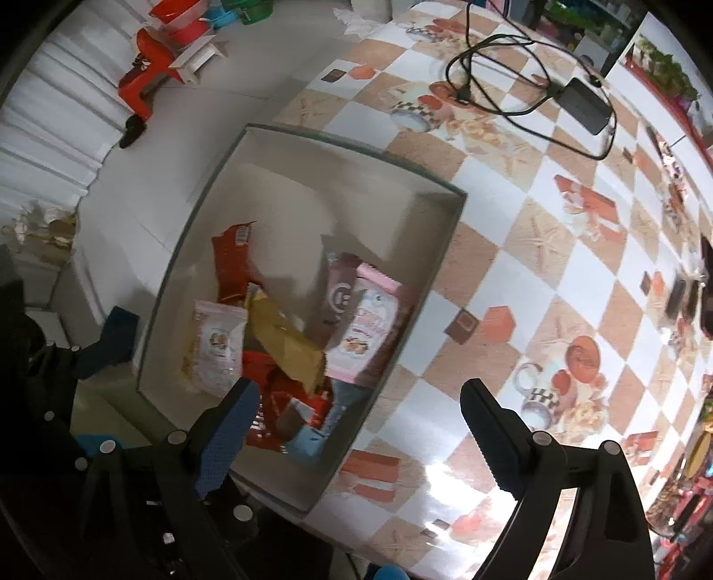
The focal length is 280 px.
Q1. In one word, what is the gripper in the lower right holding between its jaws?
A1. Nothing

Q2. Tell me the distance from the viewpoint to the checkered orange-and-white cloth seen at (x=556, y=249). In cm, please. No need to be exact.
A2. About 20 centimetres

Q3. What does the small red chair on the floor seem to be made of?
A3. Probably plastic

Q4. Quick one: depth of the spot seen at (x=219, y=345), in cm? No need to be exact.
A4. About 18 centimetres

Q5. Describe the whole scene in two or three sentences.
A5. An open white box holding several colorful snack packets sits on a table with a checkered, shell-patterned cover. A black cable with an adapter lies near the top of the table, and black robot parts reach in from the bottom of the view. On the floor beyond the table are a small red seat and some colorful tubs near a white curtain.

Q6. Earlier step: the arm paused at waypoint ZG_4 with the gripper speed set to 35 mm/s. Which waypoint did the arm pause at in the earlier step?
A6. The arm paused at waypoint ZG_4.

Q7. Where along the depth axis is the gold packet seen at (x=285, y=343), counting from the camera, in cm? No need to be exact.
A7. About 18 centimetres

